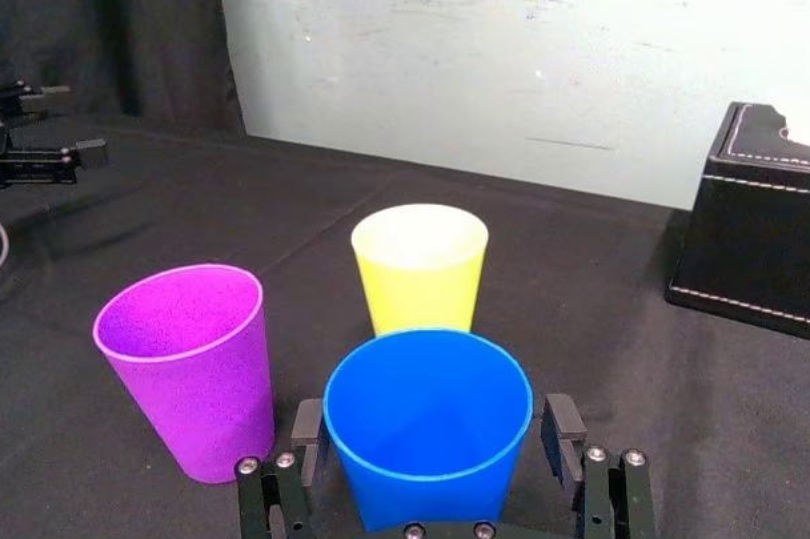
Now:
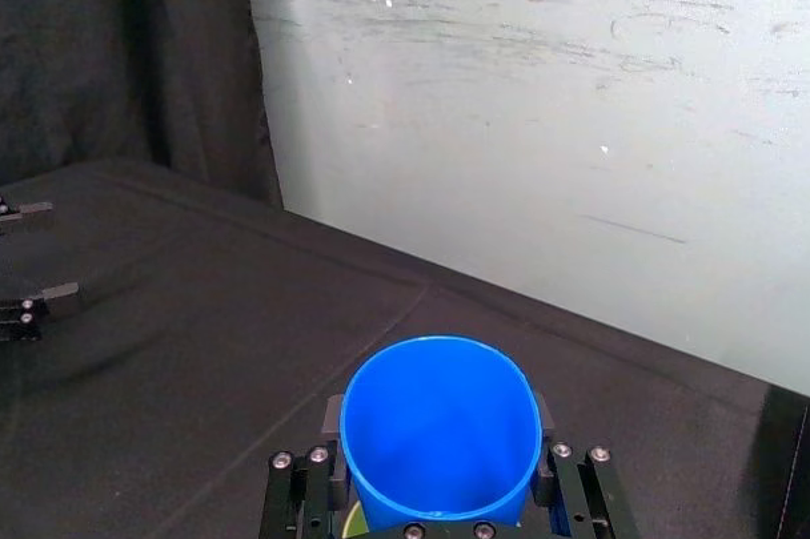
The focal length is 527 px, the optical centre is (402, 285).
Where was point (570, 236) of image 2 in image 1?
[515, 158]
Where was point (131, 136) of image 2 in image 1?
[103, 94]
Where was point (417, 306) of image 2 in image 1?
[388, 185]
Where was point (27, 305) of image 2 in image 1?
[65, 151]
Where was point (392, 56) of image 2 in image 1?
[346, 9]
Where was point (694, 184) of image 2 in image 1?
[614, 94]
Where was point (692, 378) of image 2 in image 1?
[614, 208]
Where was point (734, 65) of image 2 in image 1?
out of view
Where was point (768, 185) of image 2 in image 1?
[672, 87]
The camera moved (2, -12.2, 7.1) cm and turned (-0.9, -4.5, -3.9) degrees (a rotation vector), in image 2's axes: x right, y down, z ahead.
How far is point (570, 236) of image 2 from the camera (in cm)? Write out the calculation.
In image 1: (515, 158)
Lens distortion: small
With the camera's turn undone = (515, 158) rotated by (0.9, 4.5, 3.9) degrees = (569, 156)
Parallax in y = 156 − 236 = -80 px
Pixels from centre = 156 − 285 = -129 px
Depth = (focal length × move down − pixels from centre × move ahead) ÷ parallax = (527 × (-12.2) − (-129) × 7.1) ÷ (-80) = (-6429.4 − (-915.9)) ÷ (-80) = -5513.5 ÷ (-80) = 68.9 cm
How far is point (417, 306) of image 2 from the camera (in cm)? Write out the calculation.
In image 1: (388, 185)
Lens distortion: small
With the camera's turn undone = (388, 185) rotated by (0.9, 4.5, 3.9) degrees = (437, 177)
Parallax in y = 177 − 306 = -129 px
Pixels from centre = 177 − 285 = -108 px
Depth = (focal length × move down − pixels from centre × move ahead) ÷ parallax = (527 × (-12.2) − (-108) × 7.1) ÷ (-129) = (-6429.4 − (-766.8)) ÷ (-129) = -5662.6 ÷ (-129) = 43.9 cm
